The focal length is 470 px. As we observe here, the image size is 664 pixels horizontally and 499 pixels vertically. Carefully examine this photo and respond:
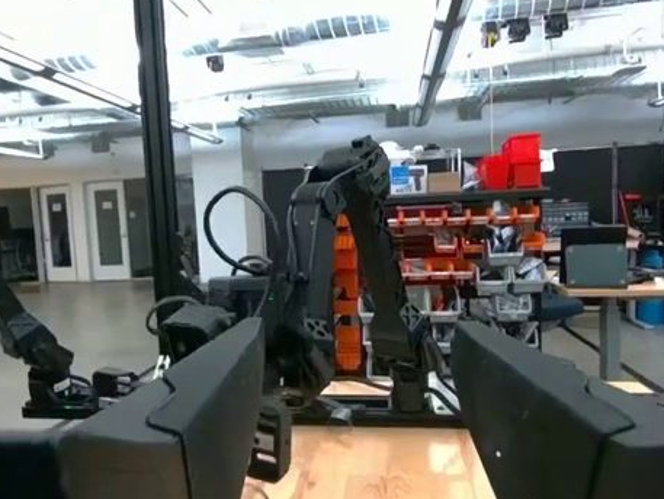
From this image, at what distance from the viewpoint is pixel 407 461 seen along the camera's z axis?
1.913 feet

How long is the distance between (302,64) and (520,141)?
2803mm

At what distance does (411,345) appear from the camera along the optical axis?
2.185ft

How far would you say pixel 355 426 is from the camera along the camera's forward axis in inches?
26.82

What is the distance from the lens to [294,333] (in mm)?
454

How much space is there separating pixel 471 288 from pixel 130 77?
3.592 meters

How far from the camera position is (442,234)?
2.303 m

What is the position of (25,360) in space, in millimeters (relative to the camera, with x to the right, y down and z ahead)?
(-491, 177, 720)

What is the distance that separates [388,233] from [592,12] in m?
4.077

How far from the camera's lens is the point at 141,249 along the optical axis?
5.015m

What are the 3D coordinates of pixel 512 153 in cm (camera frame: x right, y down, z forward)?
(81.2, -43.4, 216.1)

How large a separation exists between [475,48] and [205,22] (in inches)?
90.52

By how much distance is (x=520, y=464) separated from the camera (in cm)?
7.8

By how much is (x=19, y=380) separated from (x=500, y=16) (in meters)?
4.522

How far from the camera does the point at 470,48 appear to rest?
414.3cm

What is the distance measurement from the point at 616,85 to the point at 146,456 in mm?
5305

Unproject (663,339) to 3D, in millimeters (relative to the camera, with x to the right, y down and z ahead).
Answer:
(2452, 669, 3556)

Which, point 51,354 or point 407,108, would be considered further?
point 407,108

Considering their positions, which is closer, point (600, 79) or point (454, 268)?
point (454, 268)

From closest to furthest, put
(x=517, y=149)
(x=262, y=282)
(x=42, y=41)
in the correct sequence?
(x=262, y=282)
(x=517, y=149)
(x=42, y=41)

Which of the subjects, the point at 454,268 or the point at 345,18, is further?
the point at 345,18

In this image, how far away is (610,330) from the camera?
238.9cm

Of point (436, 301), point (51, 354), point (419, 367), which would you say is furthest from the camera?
point (436, 301)
